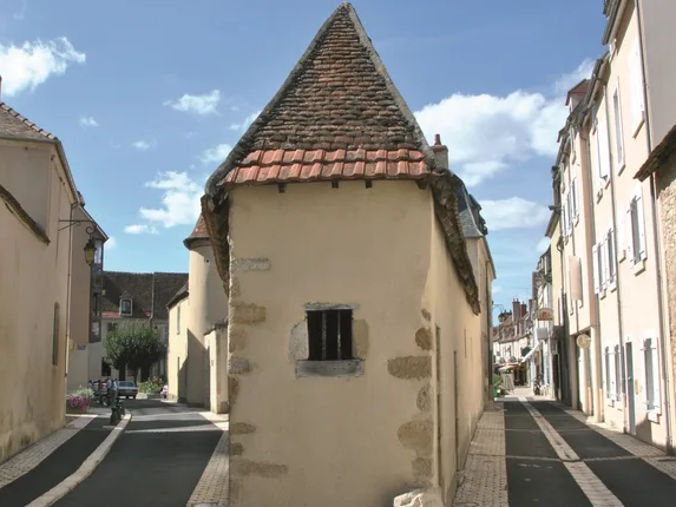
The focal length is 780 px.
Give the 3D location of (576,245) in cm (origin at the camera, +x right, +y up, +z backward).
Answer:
(742, 24, -2448)

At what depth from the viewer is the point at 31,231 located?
15789 millimetres

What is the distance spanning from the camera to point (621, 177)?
17035mm

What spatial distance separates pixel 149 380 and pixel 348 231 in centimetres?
4930

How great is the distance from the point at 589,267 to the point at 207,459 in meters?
13.4

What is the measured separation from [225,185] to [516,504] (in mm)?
5456

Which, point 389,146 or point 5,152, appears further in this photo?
point 5,152

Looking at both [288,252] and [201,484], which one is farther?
[201,484]

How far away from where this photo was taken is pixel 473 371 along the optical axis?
62.3 ft

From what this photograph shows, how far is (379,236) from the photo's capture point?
702 cm

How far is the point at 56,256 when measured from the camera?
19.1m

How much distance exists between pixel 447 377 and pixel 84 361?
2892 cm

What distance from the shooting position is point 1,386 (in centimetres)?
1374

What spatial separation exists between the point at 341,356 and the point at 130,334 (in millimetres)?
47352

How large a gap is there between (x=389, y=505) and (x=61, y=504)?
524 cm

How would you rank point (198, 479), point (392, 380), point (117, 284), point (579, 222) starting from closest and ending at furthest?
point (392, 380) → point (198, 479) → point (579, 222) → point (117, 284)

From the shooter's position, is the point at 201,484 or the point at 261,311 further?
the point at 201,484

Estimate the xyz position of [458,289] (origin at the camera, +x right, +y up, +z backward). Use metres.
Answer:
(1.84, -0.55, -12.00)

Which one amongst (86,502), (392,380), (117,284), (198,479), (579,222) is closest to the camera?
(392,380)

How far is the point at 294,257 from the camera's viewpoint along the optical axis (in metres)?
7.05

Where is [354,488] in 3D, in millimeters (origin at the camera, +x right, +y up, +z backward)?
(141, -2025, -6690)

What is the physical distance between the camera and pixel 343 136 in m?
7.43

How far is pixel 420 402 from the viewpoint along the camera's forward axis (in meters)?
6.74
